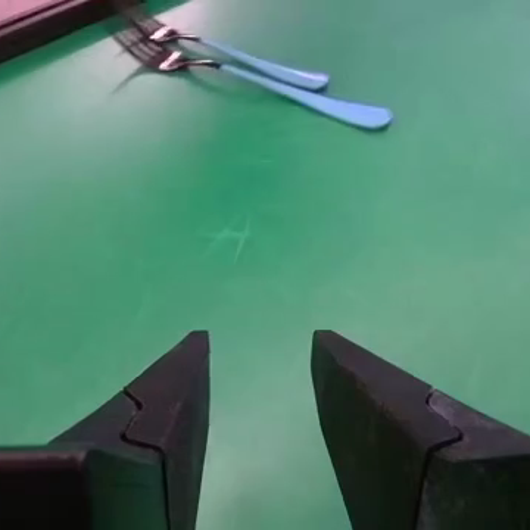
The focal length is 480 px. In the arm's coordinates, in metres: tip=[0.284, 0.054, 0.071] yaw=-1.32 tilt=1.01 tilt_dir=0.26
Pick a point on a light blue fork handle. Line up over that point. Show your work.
Light blue fork handle: at (368, 117)
Going straight down, the gripper lands at: (250, 455)
Offset right in the image ≈ 0.078 m
Offset up in the image ≈ 0.194 m
Image right, in the arm's axes = (cos(yaw), sin(yaw)) = (cos(-1.32), sin(-1.32)) = (0.248, -0.969)
Image up, in the arm's axes = (-sin(yaw), cos(yaw)) = (0.969, 0.248)
Move = offset right × image right + offset up × image up = 0.078 × (0.248, -0.969) + 0.194 × (0.969, 0.248) = (0.207, -0.027) m
Goal = tip + move = (0.284, 0.054) + (0.207, -0.027) = (0.491, 0.027) m
Distance to move = √(0.207² + (-0.027)²) = 0.209 m
Lined up already (within 0.02 m)? 0.209 ≥ 0.02, so no
